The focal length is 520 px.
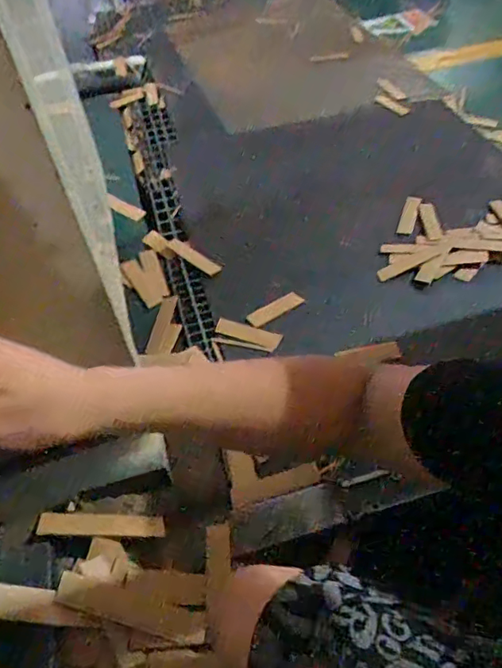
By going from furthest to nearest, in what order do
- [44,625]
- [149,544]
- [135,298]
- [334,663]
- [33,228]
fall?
1. [135,298]
2. [149,544]
3. [44,625]
4. [33,228]
5. [334,663]

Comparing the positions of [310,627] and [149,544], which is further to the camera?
[149,544]

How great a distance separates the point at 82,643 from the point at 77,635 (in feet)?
0.040

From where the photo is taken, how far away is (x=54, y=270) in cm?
60.0

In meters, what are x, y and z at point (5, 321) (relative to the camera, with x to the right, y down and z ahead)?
(-0.277, -0.014, 0.590)

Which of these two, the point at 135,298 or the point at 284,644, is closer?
the point at 284,644

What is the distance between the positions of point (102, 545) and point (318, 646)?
0.405 metres

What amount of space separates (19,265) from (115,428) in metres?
0.345

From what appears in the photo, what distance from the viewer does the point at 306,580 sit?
575 mm

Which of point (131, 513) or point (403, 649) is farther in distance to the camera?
point (131, 513)

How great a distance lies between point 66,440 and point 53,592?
0.556 metres

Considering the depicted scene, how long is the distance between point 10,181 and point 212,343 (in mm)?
674

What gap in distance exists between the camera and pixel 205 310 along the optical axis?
1218mm

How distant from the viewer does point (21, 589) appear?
715mm

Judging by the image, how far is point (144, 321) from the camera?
4.023 feet

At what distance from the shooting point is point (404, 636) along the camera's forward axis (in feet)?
1.677

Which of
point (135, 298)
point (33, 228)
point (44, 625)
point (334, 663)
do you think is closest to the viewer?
point (334, 663)

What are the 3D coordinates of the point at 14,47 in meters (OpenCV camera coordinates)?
(-0.201, -0.244, 0.445)

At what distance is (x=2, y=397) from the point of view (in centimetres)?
27.6

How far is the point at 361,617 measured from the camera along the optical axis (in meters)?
0.526

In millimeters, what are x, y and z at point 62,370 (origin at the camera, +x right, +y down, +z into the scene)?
(-118, 23, 327)

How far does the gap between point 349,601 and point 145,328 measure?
2.694ft

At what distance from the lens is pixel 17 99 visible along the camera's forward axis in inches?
19.07
